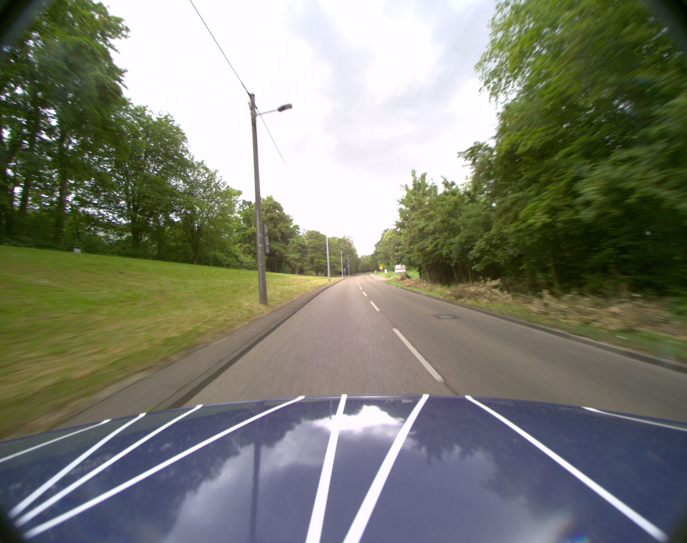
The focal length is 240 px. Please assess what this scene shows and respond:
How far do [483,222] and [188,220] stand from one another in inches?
1102

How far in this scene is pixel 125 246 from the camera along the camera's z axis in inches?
808

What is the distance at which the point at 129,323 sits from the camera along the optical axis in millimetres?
5894

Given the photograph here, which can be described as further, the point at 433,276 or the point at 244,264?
the point at 244,264

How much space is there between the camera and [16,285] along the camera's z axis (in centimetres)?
623

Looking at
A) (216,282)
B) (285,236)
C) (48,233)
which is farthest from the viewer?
(285,236)

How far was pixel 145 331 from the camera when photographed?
548 centimetres

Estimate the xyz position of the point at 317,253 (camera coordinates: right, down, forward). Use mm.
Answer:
(-9038, -6719, 79207)

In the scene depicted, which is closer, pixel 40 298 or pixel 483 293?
pixel 40 298

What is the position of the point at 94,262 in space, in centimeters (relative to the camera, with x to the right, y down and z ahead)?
(-1106, -51, 1066)

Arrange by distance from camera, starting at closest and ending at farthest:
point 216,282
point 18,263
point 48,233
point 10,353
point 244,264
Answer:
point 10,353, point 18,263, point 216,282, point 48,233, point 244,264

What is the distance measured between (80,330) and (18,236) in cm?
2001

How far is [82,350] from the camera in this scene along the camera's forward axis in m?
4.14

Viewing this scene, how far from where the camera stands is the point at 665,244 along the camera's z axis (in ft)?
21.9

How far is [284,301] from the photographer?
13.3m

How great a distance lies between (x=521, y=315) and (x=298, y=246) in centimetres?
4637

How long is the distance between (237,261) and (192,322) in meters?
33.5

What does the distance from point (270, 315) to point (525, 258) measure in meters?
11.6

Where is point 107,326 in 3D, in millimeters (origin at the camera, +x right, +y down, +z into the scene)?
(-5366, 1178, 5448)

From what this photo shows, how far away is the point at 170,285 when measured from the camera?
10470 millimetres

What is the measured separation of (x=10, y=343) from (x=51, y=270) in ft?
18.9

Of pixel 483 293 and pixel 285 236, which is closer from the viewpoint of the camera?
pixel 483 293

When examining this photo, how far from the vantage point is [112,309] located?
6.66 meters
